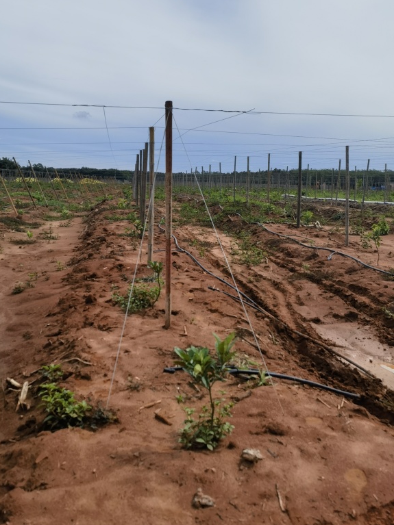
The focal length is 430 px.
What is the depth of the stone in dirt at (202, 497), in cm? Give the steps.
Edge pixels: (191, 502), (214, 502)
True size ≈ 13.6 cm
Apparent size = 214 - 191 = 23 px
Distance from the camera = focal length * true size / apparent size = 430 * 13.6 / 23 = 254.3 cm
